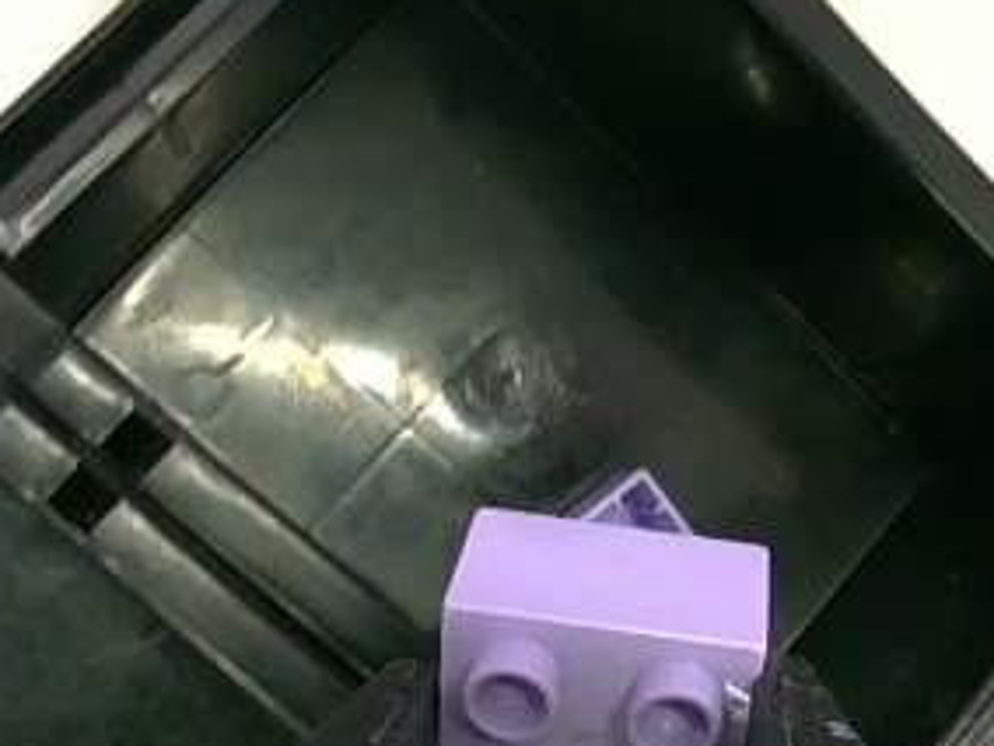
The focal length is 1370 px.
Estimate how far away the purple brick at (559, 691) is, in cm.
13.0
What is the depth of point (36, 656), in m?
0.242
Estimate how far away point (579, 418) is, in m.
0.269
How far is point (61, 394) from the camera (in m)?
0.175
